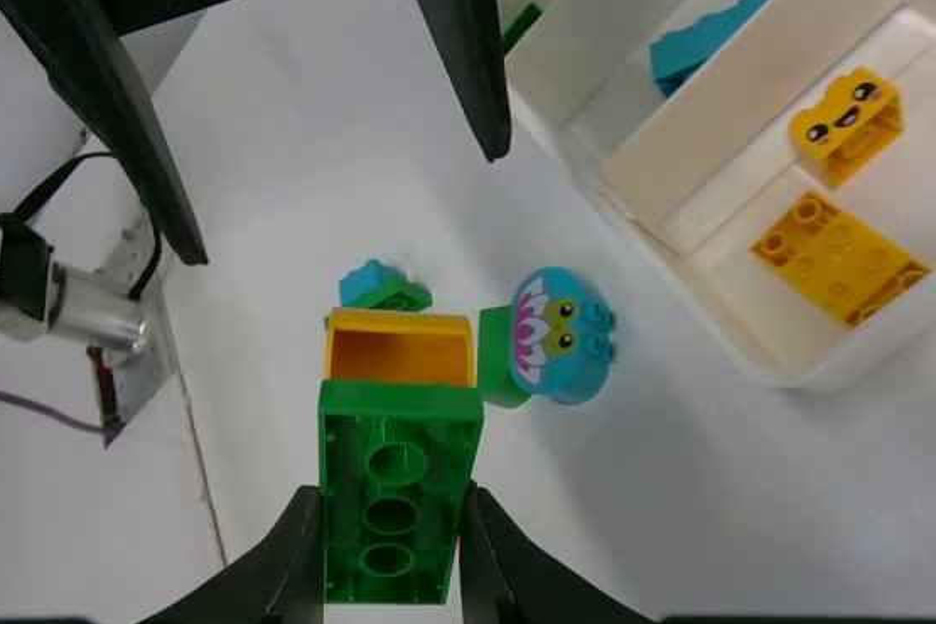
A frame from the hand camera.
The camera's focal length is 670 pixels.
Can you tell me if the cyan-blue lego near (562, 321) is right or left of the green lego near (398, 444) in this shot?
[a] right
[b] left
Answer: a
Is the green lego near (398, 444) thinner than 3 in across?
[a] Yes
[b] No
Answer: a
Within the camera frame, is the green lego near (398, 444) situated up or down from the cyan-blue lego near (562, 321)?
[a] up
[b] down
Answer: b
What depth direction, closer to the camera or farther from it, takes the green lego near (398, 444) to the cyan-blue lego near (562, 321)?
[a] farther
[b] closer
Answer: a
